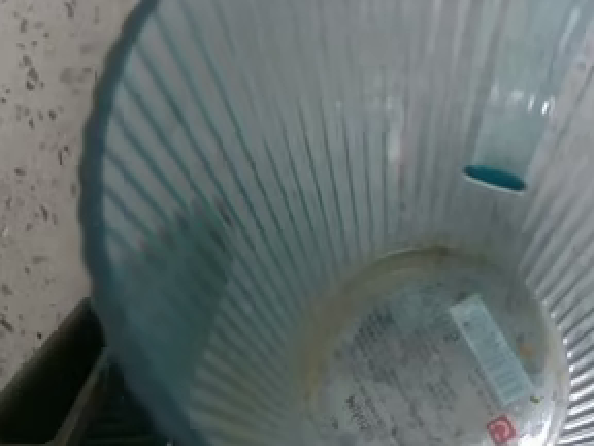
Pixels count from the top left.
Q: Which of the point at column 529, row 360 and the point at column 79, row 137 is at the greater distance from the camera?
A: For the point at column 529, row 360 versus the point at column 79, row 137, the deeper object is the point at column 79, row 137.
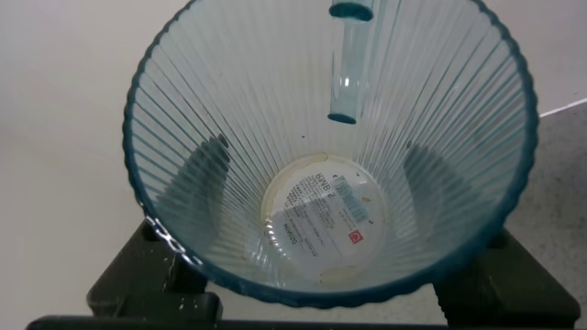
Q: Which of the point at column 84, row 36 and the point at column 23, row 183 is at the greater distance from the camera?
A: For the point at column 84, row 36 versus the point at column 23, row 183, the deeper object is the point at column 23, row 183.
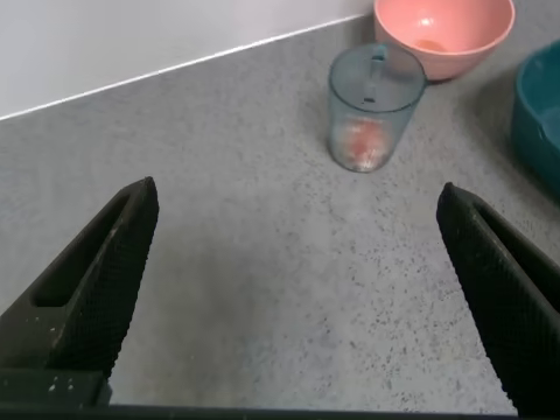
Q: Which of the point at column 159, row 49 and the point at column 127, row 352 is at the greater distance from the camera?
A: For the point at column 159, row 49 versus the point at column 127, row 352, the deeper object is the point at column 159, row 49.
